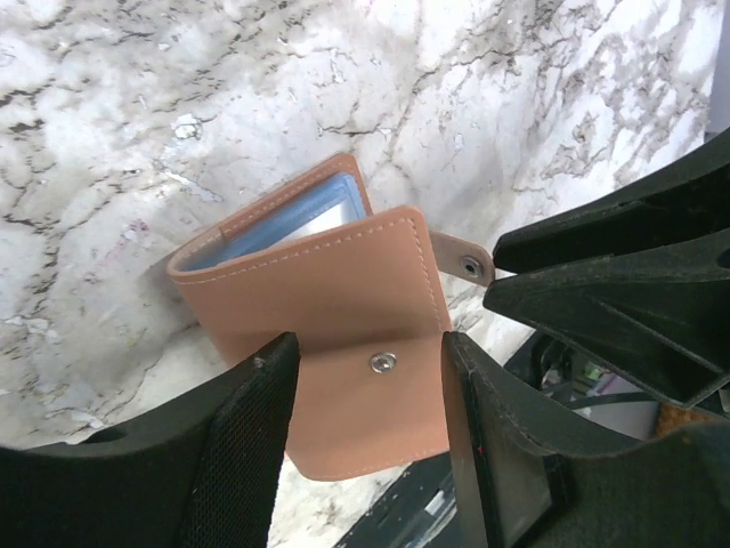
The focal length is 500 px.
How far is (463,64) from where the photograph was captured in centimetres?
21.9

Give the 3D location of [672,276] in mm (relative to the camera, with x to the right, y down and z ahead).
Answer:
(91, 1, 141)

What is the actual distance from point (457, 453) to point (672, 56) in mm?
418

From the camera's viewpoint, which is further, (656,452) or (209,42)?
(209,42)

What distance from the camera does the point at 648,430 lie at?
0.70 metres

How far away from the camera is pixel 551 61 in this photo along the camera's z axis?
26.8cm

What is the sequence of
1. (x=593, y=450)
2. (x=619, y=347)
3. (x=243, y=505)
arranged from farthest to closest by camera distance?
(x=619, y=347), (x=243, y=505), (x=593, y=450)

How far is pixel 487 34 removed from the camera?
0.23 meters

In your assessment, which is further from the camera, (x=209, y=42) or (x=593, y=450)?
(x=209, y=42)

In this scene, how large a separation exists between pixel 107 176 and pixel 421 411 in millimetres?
121

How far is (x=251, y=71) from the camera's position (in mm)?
155

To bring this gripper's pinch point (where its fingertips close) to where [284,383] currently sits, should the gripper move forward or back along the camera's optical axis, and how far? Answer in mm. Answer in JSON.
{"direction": "back", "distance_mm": 22}

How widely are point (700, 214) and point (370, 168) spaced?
120 millimetres

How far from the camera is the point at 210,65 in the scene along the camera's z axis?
0.15 m

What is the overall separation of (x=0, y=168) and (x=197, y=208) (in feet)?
0.16

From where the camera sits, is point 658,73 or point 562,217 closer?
point 562,217

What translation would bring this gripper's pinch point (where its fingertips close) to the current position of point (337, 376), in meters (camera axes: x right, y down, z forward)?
(-0.010, 0.013, 0.012)

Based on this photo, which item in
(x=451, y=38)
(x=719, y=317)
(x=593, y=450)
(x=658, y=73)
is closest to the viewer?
(x=593, y=450)

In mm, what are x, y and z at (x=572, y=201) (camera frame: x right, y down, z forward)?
(143, -50, 333)

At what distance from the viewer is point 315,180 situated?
0.18 metres

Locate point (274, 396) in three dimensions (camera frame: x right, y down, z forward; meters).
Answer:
(-0.021, 0.029, 0.116)

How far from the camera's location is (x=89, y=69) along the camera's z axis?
0.415ft

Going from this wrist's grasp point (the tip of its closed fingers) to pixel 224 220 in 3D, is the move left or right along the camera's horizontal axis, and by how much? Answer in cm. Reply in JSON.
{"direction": "left", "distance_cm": 4.7}

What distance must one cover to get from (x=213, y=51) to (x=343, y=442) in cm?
13.3

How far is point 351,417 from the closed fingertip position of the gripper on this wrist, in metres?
0.04

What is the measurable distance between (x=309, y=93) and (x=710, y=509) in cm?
16.6

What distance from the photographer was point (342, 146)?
0.19 m
